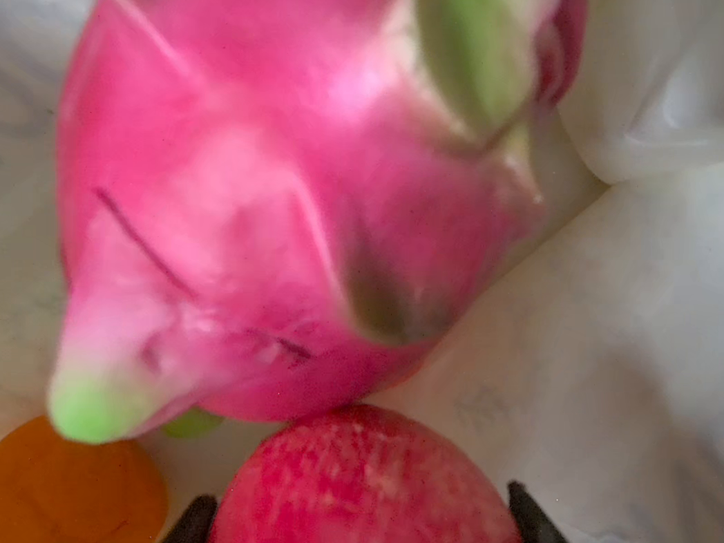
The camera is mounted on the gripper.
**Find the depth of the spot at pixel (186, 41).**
about 5.1 centimetres

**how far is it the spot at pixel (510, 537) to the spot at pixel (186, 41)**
about 8.0 centimetres

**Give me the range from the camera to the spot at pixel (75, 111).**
about 5.9 centimetres

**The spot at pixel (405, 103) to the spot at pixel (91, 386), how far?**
about 5.4 centimetres

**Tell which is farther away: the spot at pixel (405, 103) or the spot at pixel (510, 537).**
the spot at pixel (510, 537)

